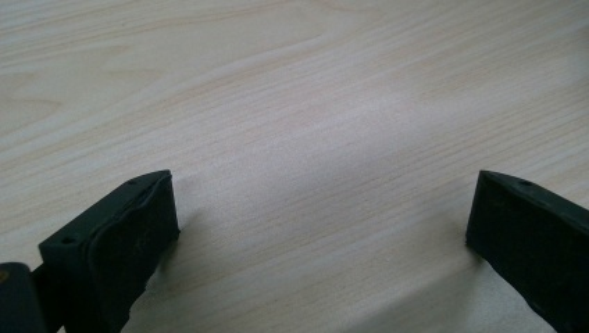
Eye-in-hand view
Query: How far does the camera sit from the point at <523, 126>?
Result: Roughly 124 millimetres.
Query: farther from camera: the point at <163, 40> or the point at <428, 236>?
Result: The point at <163, 40>.
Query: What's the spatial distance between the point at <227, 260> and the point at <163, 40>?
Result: Roughly 106 millimetres.
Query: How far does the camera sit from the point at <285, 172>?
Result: Roughly 116 millimetres.
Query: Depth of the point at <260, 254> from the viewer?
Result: Roughly 104 millimetres.
